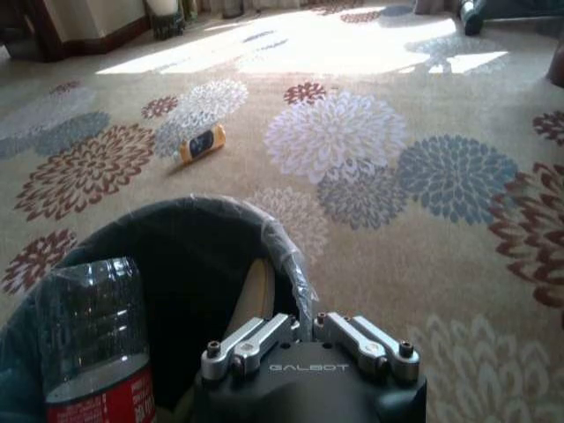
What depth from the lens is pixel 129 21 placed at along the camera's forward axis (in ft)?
8.961

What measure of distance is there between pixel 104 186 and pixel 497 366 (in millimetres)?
1321

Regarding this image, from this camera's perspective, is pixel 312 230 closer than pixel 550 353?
No

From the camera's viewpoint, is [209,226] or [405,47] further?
[405,47]

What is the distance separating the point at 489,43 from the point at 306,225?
1415mm

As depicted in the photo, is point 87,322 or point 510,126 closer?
point 87,322

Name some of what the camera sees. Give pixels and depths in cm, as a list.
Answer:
- bottle [92,334]: 19.9 cm

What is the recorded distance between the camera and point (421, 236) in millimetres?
783

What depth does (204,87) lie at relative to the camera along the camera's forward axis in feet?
5.500

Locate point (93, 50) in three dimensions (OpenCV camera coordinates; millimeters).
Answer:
(-1713, -1110, 2542)

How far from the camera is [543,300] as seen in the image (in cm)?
63.0

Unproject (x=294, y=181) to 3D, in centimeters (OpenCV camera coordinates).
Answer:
(2.9, -9.2, 100.6)

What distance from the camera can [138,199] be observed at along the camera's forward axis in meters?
1.060

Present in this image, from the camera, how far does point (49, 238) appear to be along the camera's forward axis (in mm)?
986

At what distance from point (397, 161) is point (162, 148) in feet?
3.236

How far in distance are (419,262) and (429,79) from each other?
913 millimetres

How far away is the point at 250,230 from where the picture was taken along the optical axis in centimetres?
21.6

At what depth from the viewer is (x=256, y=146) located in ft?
3.903
